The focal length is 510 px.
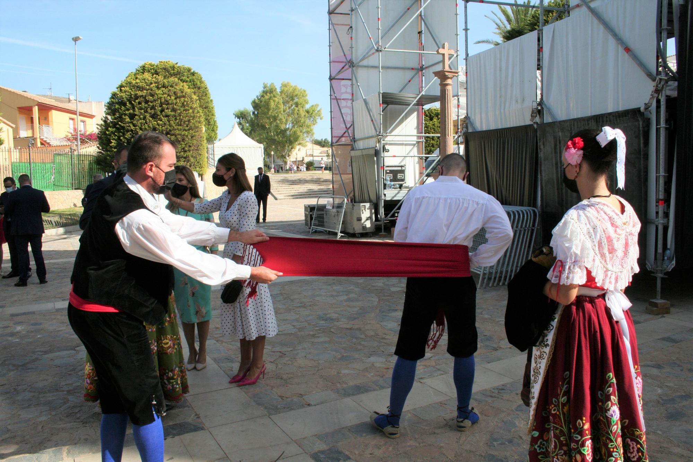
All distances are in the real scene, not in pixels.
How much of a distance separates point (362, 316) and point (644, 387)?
10.3 ft

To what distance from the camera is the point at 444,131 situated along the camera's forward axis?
8930 millimetres

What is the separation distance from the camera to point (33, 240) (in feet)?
28.6

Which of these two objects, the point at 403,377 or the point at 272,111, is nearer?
the point at 403,377

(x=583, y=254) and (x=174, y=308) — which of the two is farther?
(x=174, y=308)

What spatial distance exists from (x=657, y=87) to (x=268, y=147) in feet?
214

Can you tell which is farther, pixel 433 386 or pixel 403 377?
pixel 433 386

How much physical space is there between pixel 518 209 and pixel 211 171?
31806mm

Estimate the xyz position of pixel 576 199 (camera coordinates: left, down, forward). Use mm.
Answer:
(-3176, -435, 6973)

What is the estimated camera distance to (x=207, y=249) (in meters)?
4.55

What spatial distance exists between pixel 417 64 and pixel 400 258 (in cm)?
1240

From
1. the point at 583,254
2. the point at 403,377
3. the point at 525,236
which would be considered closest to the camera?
the point at 583,254

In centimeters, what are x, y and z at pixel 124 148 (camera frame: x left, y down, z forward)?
(238, -89, 541)

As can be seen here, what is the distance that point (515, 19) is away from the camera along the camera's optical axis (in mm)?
24484

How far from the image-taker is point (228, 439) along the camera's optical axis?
130 inches

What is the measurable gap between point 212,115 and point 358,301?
3930 centimetres

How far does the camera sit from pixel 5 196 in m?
8.93

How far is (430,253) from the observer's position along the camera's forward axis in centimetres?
305

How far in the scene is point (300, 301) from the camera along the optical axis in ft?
23.4

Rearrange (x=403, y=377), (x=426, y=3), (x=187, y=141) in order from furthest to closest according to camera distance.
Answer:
(x=187, y=141) → (x=426, y=3) → (x=403, y=377)

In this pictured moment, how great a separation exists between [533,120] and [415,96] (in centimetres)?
604

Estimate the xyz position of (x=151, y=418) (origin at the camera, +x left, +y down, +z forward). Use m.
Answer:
(0.96, 0.92, 2.49)

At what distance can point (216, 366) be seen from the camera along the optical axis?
4676 mm
